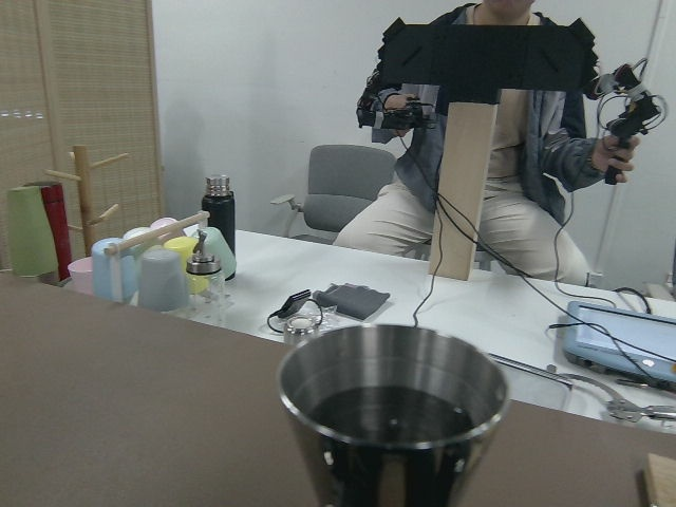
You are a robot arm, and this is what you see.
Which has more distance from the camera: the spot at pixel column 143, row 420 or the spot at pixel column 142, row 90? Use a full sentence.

For the spot at pixel column 142, row 90 versus the spot at pixel column 143, row 420, the deeper object is the spot at pixel column 142, row 90.

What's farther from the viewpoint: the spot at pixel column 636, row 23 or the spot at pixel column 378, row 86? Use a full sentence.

From the camera's viewpoint, the farther of the spot at pixel column 636, row 23 and the spot at pixel column 378, row 86 is the spot at pixel column 636, row 23.

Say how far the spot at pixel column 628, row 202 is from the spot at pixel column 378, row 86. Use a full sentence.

A string stretched from the spot at pixel column 628, row 202 to the spot at pixel column 378, row 86 would measure 1.55 metres.

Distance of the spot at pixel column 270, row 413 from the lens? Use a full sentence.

The distance from the camera to the spot at pixel column 270, row 413 is 0.50 metres.

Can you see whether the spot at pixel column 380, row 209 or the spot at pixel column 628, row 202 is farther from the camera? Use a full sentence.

Between the spot at pixel column 380, row 209 and the spot at pixel column 628, row 202, the one lying at greater depth is the spot at pixel column 628, row 202.

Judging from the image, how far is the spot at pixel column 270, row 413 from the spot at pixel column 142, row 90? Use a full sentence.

The estimated distance from the spot at pixel column 142, row 90 to the spot at pixel column 270, row 413 is 1.72 metres.

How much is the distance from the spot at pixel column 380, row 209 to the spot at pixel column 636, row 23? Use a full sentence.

Taking depth into account, the spot at pixel column 380, row 209 and the spot at pixel column 636, row 23 are 1.44 metres apart.

